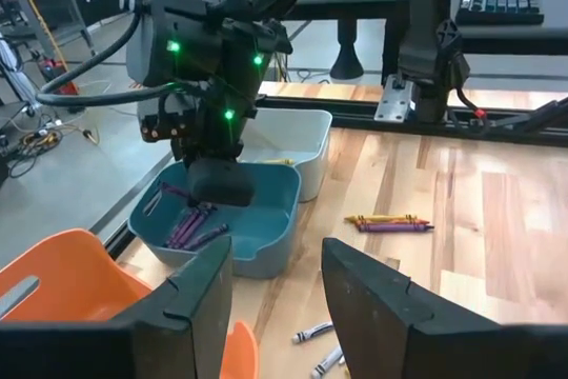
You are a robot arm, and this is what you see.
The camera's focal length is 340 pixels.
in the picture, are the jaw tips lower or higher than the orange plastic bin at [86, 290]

Higher.

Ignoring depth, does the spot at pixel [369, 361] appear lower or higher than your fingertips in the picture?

Lower.

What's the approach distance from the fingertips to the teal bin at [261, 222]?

About 34cm.

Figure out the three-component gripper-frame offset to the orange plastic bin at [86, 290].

Left 20cm, down 18cm and forward 23cm.

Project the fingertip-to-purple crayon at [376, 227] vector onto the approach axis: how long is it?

About 30cm.

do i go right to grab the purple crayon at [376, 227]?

Yes.

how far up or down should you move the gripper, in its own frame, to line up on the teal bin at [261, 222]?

Down 15cm.

